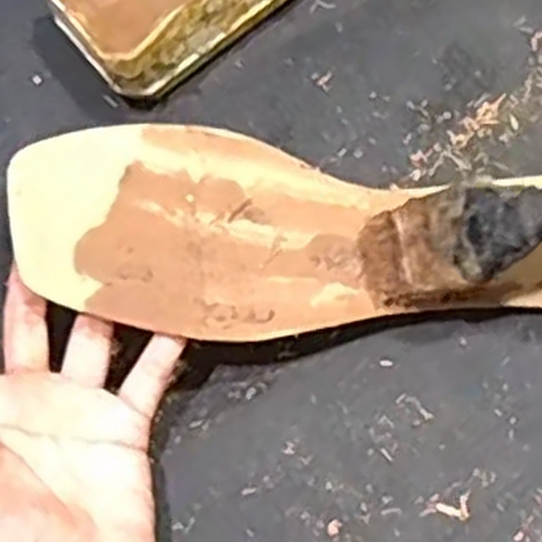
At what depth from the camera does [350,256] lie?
0.385 m

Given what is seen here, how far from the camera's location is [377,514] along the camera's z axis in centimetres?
37.6

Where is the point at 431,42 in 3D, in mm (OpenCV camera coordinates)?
(78, -111, 460)

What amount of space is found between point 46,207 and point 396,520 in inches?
7.26

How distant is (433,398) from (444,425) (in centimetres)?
1.2

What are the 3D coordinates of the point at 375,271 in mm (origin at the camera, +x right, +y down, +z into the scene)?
(42, 0, 376)

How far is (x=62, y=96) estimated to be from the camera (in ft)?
1.481

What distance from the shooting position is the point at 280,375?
0.403 m

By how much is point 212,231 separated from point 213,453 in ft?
0.296

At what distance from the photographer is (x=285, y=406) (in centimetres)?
39.6

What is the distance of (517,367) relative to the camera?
0.388 m

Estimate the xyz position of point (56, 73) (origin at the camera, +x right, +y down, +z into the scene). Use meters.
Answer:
(-0.099, -0.092, 0.455)

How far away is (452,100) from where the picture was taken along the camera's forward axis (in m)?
0.456

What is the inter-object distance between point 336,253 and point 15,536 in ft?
0.514

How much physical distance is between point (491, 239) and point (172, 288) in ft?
0.409

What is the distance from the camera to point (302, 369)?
1.318 feet

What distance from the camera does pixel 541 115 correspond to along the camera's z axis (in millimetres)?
444
